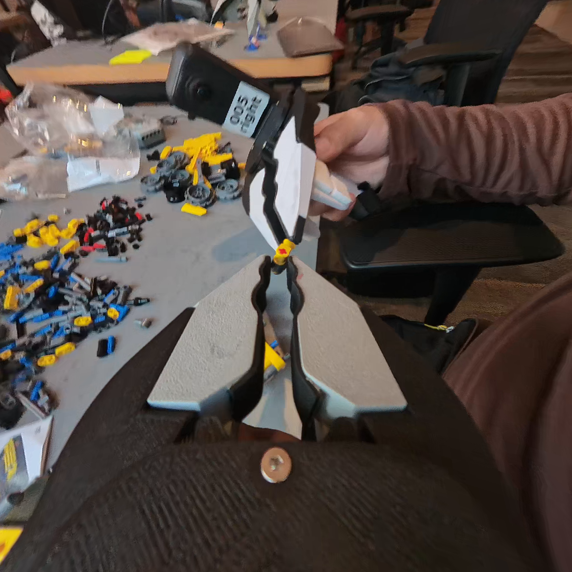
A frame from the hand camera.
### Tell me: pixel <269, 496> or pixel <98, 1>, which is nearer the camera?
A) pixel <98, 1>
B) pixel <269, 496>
B

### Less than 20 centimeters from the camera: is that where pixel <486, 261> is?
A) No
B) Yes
A

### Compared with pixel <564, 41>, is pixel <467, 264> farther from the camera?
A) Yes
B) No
B

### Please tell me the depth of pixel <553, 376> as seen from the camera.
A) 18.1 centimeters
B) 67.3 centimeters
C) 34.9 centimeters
A

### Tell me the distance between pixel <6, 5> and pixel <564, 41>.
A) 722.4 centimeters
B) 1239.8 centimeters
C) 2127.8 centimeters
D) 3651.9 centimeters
A

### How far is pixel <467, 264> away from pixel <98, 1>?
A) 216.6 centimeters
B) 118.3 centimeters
B

